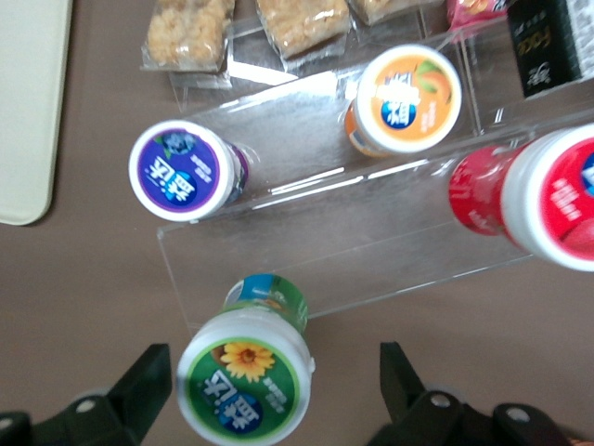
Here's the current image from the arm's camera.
Input: If y increases upward from the bottom of the image, is the y of the orange-lidded bottle at (406, 99) minus the y of the red-lidded bottle at (547, 195) positive or negative? Return JSON.
Output: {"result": "positive"}
Input: Is the red-lidded bottle at (547, 195)'s pixel x-coordinate greater than half the image width? Return JSON.
Output: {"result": "yes"}
Input: Someone directly in front of the camera, looking back at it, wants to face the red-lidded bottle at (547, 195). Should they turn right or left? Return JSON.
Output: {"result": "left"}
Input: If this photo were flipped upside down, would the orange-lidded bottle at (406, 99) appear above the red-lidded bottle at (547, 195)? Return JSON.
Output: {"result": "no"}
Input: In the camera image, which one lacks the other on its right side: the green gum at (246, 377) or the orange-lidded bottle at (406, 99)? Return JSON.
Output: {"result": "the orange-lidded bottle"}
Input: If this photo were mirrored side-to-side, on which side of centre would the purple-lidded bottle at (179, 171) be: right or left? Return JSON.
Output: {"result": "right"}
